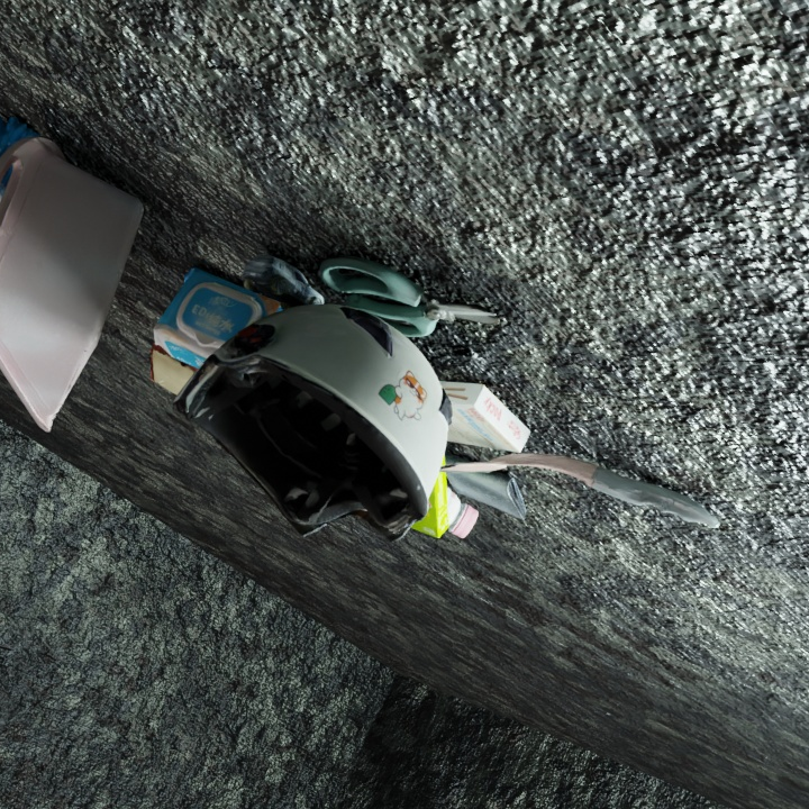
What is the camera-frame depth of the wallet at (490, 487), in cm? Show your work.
Opposite edges: (445, 468), (523, 498)
Physical size parallel to the image plane ≈ 9.9 cm
Size in the image = sqrt((523 - 445)^2 + (498 - 468)^2) = 84 px
Focal length ≈ 1030 px
Depth = focal length * physical size / size in the image = 1030 * 9.9 / 84 = 121.4 cm
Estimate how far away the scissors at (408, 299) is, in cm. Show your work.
Opposite edges: (339, 257), (495, 325)
Physical size parallel to the image plane ≈ 14.1 cm
Size in the image = sqrt((495 - 339)^2 + (325 - 257)^2) = 170 px
Depth = focal length * physical size / size in the image = 1030 * 14.1 / 170 = 85.4 cm
